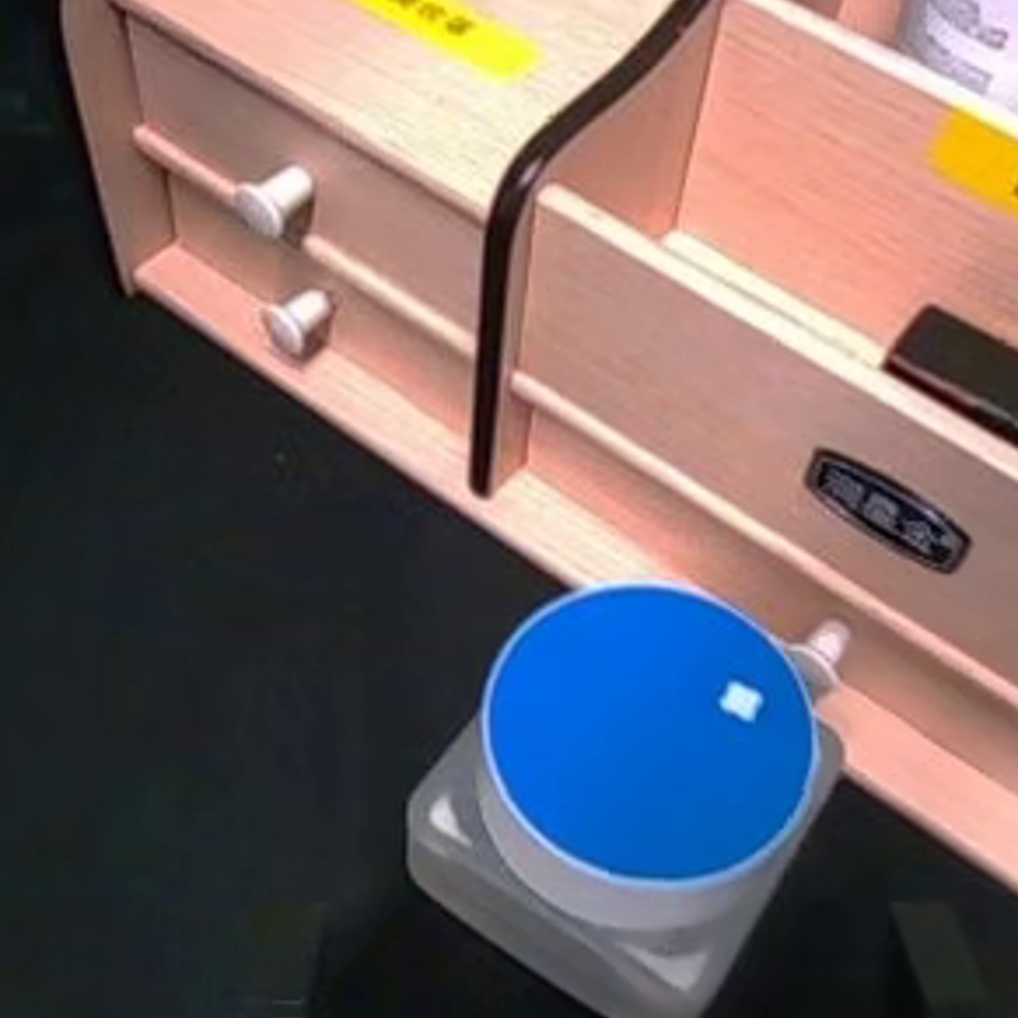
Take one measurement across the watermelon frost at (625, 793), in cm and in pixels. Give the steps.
True size ≈ 7.0 cm
Edge pixels: (524, 963), (736, 609)
Apparent size = sqrt((736 - 524)^2 + (963 - 609)^2) = 413 px
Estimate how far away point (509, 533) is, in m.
0.300
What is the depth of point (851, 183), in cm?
26.4
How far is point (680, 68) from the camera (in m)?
0.257
